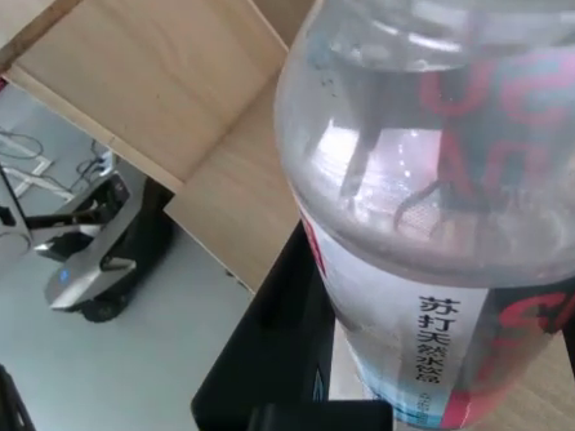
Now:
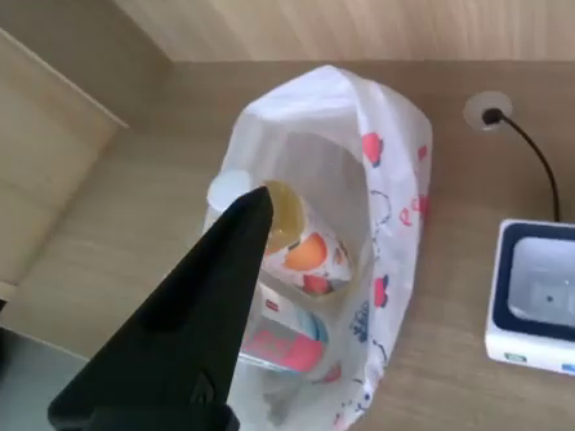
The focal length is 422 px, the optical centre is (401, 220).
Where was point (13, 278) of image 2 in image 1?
[182, 175]
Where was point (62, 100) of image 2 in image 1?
[248, 24]
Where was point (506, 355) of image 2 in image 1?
out of view
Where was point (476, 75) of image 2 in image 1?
out of view
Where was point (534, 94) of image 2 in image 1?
out of view
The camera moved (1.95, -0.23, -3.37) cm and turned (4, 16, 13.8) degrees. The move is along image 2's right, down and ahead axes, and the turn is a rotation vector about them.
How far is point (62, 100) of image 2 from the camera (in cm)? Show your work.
Match in image 1: (248, 24)
Lens distortion: small
Without the rotation = (248, 24) rotated by (-4, -16, -13.8) degrees = (55, 91)
Parallax in y = 91 - 100 = -9 px, too small to triangulate
Depth ≈ 61.0 cm
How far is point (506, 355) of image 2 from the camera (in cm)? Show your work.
Match in image 1: out of view, so can't triangulate
Depth ≈ 34.9 cm
